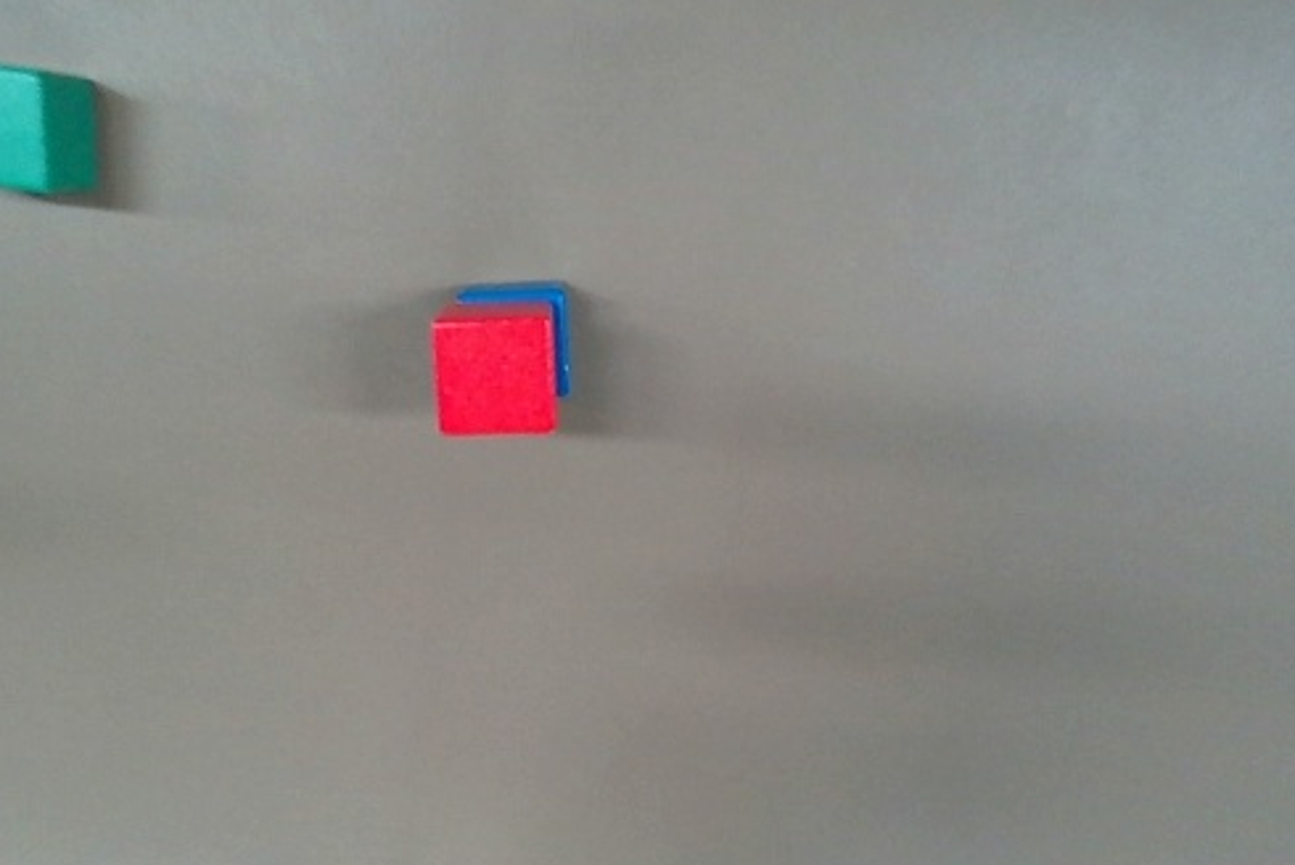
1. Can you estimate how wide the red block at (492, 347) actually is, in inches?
The breadth of the red block at (492, 347) is about 1.9 in.
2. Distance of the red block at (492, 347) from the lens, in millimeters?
The red block at (492, 347) lies at roughly 418 mm from the camera.
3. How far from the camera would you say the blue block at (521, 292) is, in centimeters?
The blue block at (521, 292) has a depth from the camera of 47.5 cm.
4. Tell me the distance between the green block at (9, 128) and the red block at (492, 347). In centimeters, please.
In the real scene, the green block at (9, 128) and the red block at (492, 347) are separated by 22.7 cm, point to point.
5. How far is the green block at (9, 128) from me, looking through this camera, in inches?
The green block at (9, 128) lies at roughly 16.9 in from the camera.
